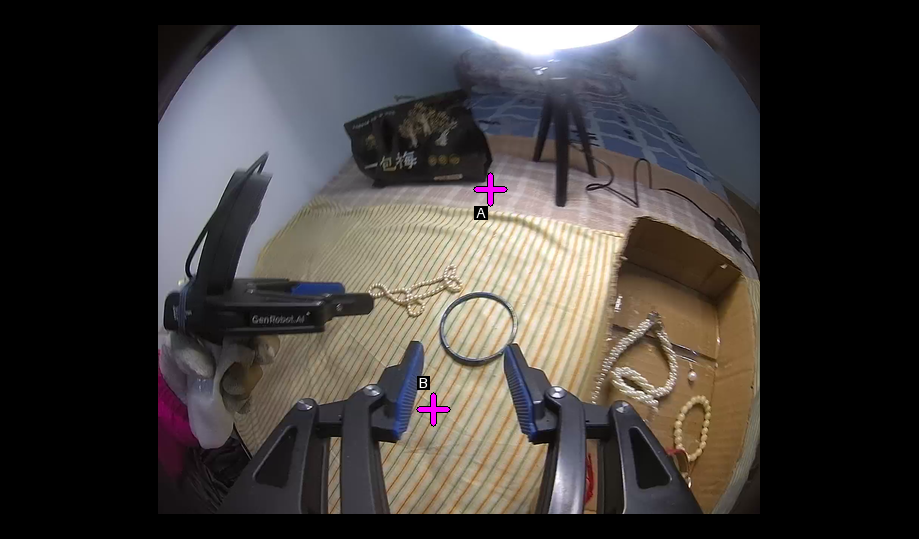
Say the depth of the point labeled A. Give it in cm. 32.2 centimetres
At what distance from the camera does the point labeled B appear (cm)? 17.7 centimetres
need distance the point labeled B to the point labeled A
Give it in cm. 29.6 centimetres
